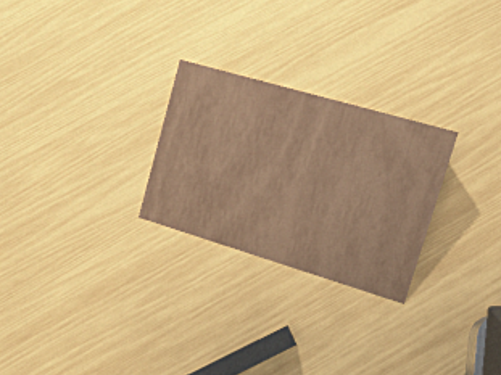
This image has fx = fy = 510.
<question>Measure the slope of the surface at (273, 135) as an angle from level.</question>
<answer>20 deg</answer>
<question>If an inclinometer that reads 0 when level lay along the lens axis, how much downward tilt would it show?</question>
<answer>72 deg</answer>
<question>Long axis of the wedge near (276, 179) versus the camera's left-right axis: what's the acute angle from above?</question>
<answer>19 deg</answer>
